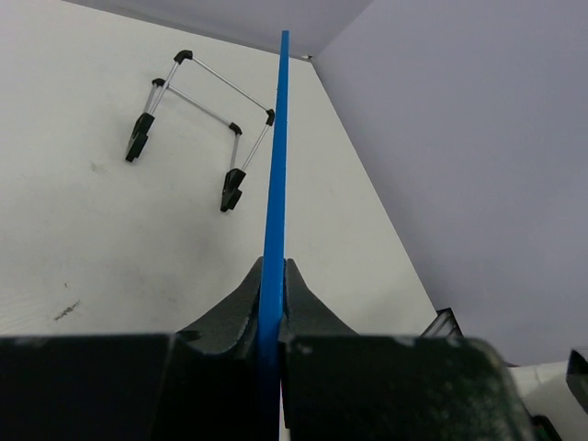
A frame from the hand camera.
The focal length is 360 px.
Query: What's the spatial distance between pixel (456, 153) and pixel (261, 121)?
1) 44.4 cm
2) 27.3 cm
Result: 1
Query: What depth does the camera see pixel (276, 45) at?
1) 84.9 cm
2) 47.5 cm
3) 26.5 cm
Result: 1
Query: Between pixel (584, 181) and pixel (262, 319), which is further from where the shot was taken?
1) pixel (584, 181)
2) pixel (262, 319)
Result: 1
